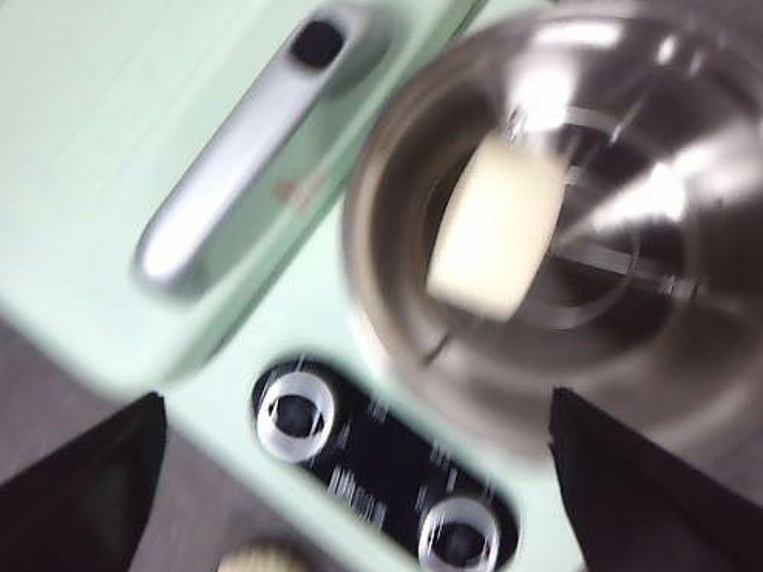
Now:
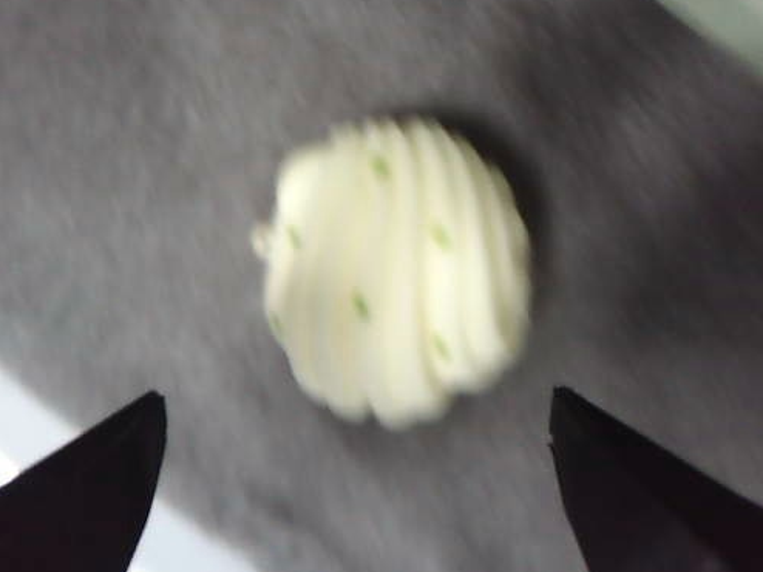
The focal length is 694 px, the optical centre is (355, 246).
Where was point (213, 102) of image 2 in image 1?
[179, 553]
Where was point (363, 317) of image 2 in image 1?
out of view
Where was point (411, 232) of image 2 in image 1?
out of view
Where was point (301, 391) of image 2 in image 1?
out of view
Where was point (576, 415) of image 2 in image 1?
on the gripper
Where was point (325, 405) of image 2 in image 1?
out of view
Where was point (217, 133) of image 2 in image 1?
[180, 566]
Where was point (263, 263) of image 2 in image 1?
out of view
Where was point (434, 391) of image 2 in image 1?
out of view
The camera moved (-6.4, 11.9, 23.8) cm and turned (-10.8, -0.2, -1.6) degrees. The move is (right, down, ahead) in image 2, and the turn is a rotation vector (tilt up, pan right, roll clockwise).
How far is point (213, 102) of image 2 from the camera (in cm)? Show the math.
In image 1: (179, 553)
Lens distortion: small
With the camera's turn undone = (179, 553) rotated by (10.8, 0.2, 1.6) degrees = (186, 402)
Parallax in y = 402 - 102 = 300 px
Pixels from centre = 402 - 246 = 156 px
Depth = (focal length · move down - pixels from centre · move ahead) / parallax = (694 · 11.9 - 156 · 23.8) / 300 = (8258.6 - 3712.8) / 300 = 4545.8 / 300 = 15.2 cm
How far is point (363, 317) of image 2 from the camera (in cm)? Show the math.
In image 1: out of view, so can't triangulate
Estimated depth ≈ 13.0 cm
